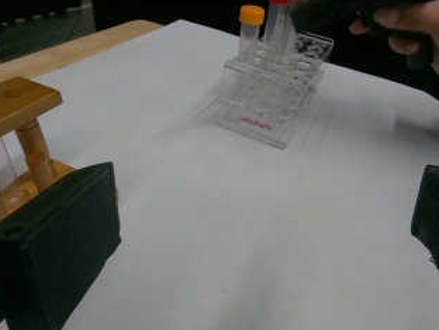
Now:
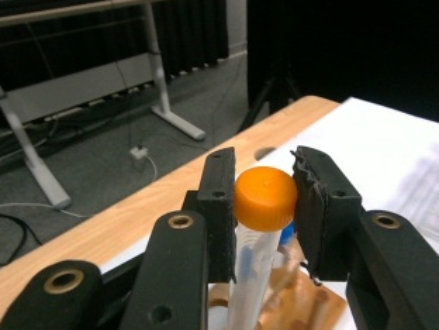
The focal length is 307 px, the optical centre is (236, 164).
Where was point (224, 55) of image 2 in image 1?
[76, 4]
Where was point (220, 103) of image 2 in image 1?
hidden
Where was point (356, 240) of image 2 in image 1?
on the gripper
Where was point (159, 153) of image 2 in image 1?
out of view
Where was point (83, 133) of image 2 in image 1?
out of view
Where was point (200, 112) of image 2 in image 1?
hidden
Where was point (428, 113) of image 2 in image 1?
hidden
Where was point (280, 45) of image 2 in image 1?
out of view
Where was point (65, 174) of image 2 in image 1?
out of view
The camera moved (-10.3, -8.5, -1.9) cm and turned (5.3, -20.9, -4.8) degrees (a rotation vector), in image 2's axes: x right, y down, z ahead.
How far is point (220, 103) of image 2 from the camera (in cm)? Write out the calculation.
Match in image 1: hidden, so can't triangulate
Estimated depth ≈ 204.3 cm
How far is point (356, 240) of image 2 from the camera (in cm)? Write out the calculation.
Match in image 1: it moves with the camera, so can't triangulate
Estimated depth ≈ 7.1 cm
